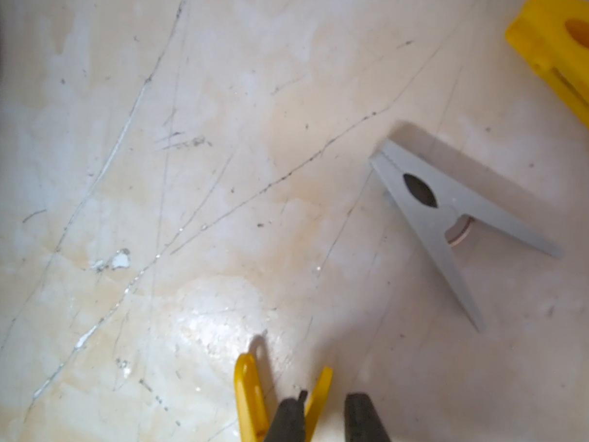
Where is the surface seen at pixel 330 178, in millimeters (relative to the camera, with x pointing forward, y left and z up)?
(101, -12, 12)

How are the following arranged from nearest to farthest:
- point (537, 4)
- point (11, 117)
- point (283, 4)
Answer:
point (537, 4), point (283, 4), point (11, 117)

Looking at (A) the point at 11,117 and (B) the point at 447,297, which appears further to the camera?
(A) the point at 11,117

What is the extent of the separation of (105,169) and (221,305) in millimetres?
58

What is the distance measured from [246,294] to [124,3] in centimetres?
9.4

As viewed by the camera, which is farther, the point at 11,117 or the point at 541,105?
the point at 11,117

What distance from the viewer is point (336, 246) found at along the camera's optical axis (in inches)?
4.01

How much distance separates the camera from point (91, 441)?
0.413 feet

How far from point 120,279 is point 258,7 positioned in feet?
0.310

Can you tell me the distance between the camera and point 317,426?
0.353ft

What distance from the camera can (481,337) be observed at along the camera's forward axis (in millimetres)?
95

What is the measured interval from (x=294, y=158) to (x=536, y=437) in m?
0.111

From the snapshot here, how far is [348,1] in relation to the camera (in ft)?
0.316

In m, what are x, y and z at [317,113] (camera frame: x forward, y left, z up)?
(0.100, -0.008, 0.030)

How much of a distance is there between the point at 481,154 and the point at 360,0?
0.178ft

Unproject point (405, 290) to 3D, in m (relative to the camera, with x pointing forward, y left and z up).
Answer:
(0.099, -0.035, -0.020)

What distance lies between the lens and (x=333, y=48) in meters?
0.098

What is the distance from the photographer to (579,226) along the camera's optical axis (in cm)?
8.7

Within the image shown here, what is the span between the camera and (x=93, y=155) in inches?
4.57

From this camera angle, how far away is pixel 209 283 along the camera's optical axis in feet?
0.366

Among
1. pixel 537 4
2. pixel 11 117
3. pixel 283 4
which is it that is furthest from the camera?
pixel 11 117

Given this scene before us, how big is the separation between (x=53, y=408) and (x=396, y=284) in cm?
13.5

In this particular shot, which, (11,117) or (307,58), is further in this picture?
(11,117)
